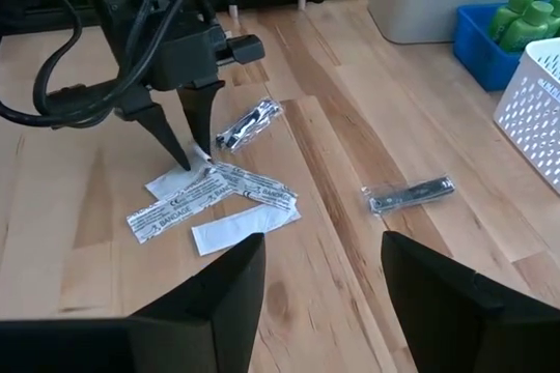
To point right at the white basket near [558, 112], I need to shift 226 mm right and 13 mm up.
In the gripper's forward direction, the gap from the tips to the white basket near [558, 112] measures 210 mm.
